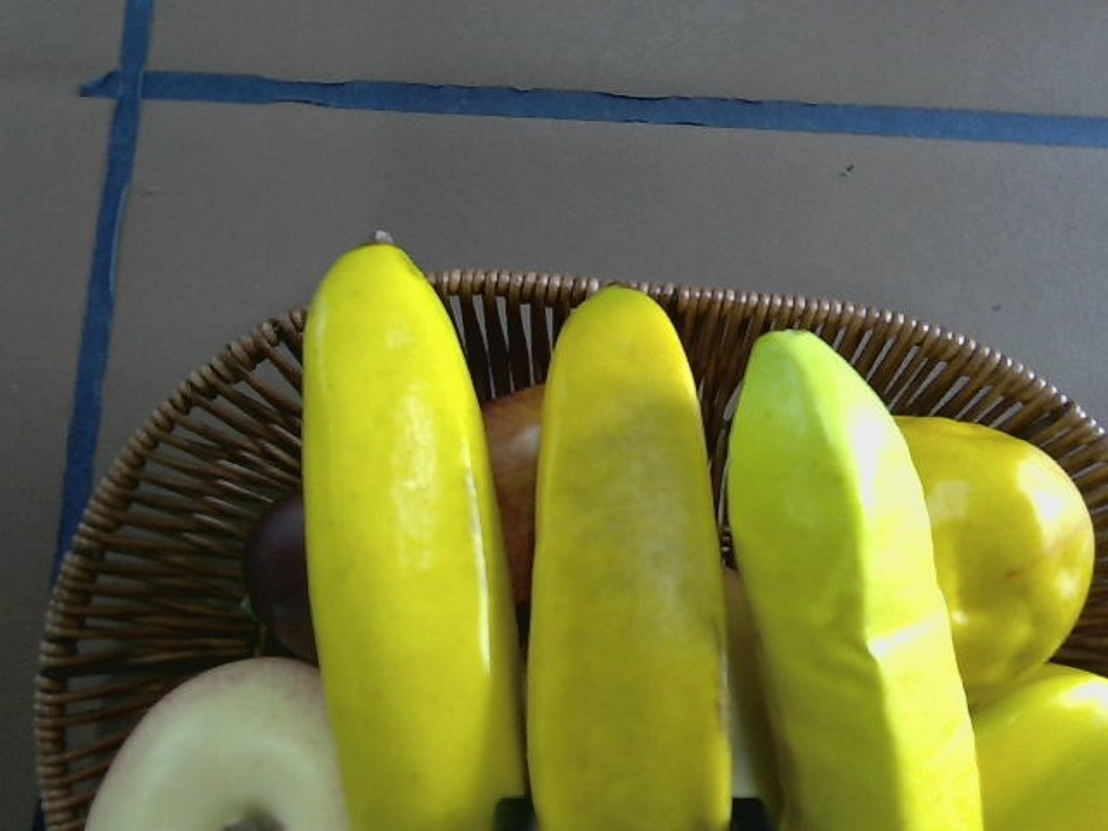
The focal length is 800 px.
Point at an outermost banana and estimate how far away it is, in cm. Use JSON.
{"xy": [409, 589], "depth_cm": 15.1}
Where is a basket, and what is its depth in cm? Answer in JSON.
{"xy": [144, 613], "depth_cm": 22.9}
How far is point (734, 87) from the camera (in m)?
0.27
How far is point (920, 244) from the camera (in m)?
0.26
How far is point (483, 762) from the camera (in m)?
0.15
